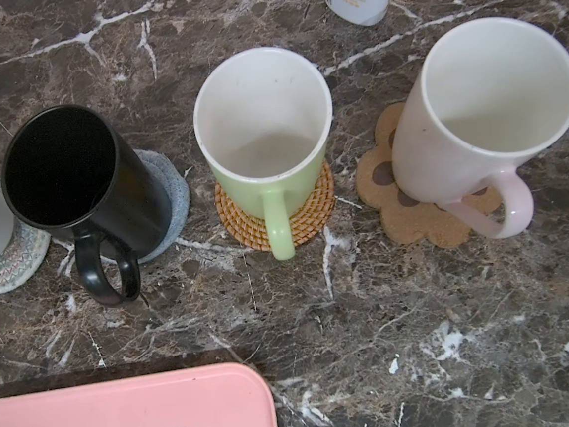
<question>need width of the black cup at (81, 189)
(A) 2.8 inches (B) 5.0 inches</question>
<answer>(A)</answer>
